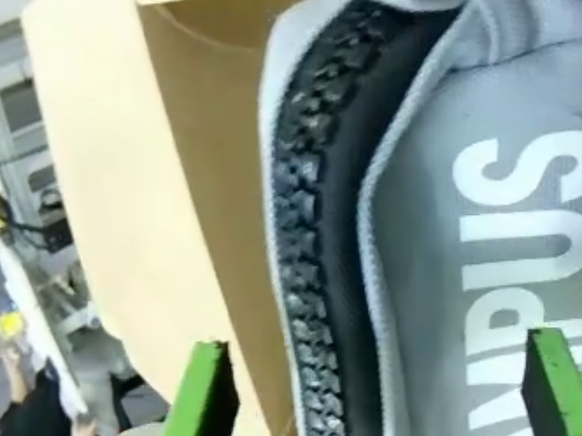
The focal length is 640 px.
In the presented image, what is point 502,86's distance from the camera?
0.124m

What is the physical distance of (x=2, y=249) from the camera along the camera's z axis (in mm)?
1939

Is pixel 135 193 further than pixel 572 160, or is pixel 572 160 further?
pixel 135 193

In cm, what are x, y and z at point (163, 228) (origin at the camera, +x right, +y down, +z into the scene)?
(-5.7, 0.5, 28.5)

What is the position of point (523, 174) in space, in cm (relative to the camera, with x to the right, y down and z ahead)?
(5.0, -0.9, 13.1)

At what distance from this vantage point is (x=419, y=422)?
16.6 centimetres

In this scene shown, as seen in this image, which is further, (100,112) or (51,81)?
(51,81)

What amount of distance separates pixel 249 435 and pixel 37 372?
224.4 centimetres

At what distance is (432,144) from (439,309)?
0.139ft

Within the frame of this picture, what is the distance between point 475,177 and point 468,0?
3.9cm

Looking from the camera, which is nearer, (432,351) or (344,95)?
(344,95)

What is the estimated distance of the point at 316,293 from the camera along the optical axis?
0.474 ft

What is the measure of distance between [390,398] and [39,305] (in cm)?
190.7

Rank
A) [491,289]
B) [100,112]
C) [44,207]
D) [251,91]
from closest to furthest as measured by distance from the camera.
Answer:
[491,289], [251,91], [100,112], [44,207]

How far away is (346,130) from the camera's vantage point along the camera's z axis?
0.125 m

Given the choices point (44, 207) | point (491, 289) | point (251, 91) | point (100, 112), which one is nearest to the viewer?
point (491, 289)

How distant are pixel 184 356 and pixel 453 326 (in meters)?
0.206

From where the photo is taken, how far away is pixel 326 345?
0.151 meters

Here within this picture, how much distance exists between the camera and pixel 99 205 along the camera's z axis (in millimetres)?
343

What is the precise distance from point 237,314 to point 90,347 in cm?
214.8

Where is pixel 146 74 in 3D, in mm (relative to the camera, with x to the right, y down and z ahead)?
(-55, -54, 233)

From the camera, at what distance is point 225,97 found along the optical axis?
9.79 inches

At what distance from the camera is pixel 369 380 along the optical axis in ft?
0.499
